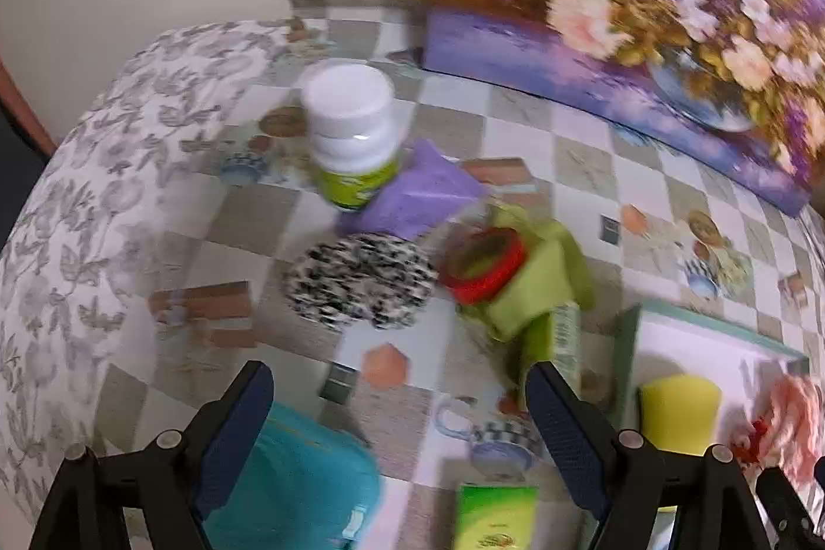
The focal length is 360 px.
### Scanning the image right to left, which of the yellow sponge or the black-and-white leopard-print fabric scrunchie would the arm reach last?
the black-and-white leopard-print fabric scrunchie

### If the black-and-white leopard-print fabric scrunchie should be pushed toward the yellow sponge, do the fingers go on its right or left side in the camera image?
left

